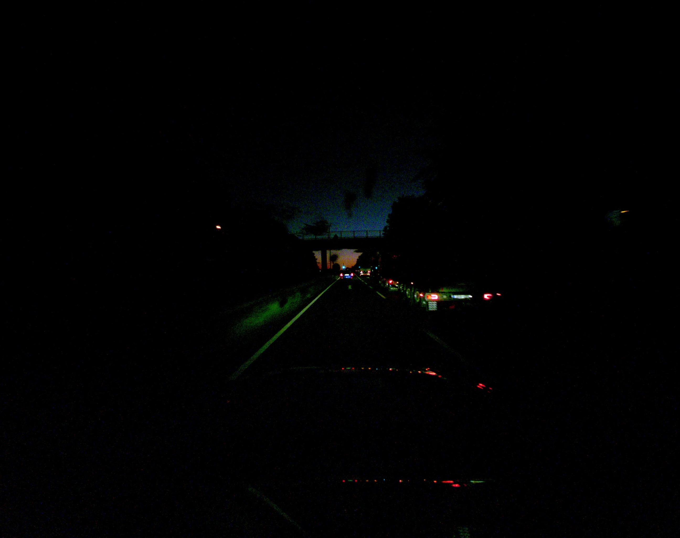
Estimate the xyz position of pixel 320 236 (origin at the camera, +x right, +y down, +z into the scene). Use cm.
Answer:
(-347, -437, 3576)

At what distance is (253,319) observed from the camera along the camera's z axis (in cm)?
583

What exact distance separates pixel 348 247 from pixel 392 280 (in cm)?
2551

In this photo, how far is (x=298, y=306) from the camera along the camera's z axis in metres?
10.1

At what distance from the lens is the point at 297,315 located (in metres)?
8.17

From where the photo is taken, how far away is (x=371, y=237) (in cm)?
3535

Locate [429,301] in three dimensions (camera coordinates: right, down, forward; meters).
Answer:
(2.62, 1.04, 7.84)

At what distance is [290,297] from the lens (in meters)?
8.78

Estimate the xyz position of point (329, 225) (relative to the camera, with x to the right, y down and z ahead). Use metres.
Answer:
(-3.37, -8.95, 55.13)

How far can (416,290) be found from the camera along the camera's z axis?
356 inches

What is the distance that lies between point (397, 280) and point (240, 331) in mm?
8918

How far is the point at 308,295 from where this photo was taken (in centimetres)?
1361

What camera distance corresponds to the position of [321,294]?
14944mm

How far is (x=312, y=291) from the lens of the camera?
1500 centimetres
